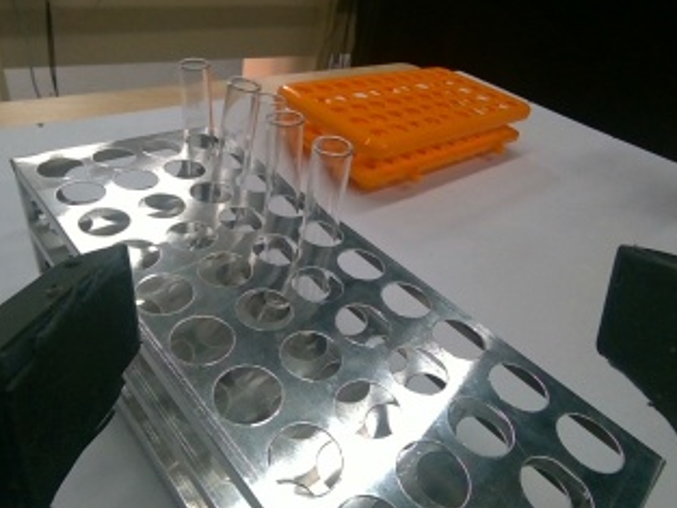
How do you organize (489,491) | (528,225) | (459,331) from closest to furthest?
(489,491)
(459,331)
(528,225)

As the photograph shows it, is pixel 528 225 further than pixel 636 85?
No

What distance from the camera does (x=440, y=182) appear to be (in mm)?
420

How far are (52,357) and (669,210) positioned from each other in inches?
21.14

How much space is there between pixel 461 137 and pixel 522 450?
1.080 ft

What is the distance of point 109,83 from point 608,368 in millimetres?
2332

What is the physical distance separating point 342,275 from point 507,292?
172 mm

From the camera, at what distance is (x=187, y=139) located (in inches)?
9.32

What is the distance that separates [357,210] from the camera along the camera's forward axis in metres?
0.36

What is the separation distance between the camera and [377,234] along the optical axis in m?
0.34

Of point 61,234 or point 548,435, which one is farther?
point 61,234

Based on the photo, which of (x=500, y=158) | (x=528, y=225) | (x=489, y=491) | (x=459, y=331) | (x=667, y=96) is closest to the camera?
(x=489, y=491)

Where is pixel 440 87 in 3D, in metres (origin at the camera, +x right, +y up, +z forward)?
(0.103, 0.169, 0.481)

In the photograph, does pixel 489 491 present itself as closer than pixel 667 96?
Yes

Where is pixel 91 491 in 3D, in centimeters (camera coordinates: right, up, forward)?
(-9.0, -8.7, 16.7)

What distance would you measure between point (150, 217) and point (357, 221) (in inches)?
7.29

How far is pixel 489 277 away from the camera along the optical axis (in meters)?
0.32

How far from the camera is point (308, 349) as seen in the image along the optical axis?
0.14m

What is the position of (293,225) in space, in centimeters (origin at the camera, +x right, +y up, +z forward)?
(-1.9, 1.2, 19.7)

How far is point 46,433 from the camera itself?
0.202 feet

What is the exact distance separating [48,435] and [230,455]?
5.9 cm

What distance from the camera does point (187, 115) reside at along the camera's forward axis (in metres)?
0.23

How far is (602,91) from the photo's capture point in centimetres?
114.5
